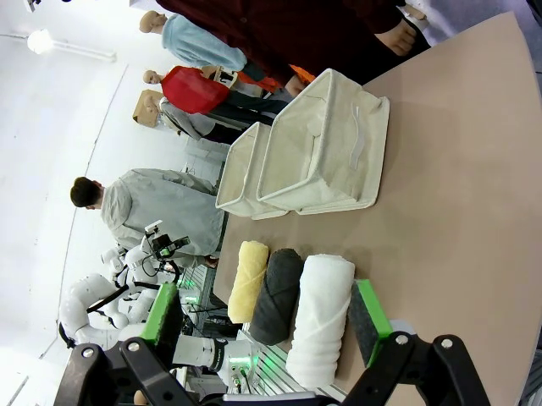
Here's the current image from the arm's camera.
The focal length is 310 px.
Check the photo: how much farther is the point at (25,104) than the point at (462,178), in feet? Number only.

11.0

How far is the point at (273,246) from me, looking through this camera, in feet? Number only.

2.7

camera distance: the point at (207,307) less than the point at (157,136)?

Yes.

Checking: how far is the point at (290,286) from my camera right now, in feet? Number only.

2.0

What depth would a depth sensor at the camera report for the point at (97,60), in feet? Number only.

13.7

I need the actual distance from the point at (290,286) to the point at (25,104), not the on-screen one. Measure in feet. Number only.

17.9

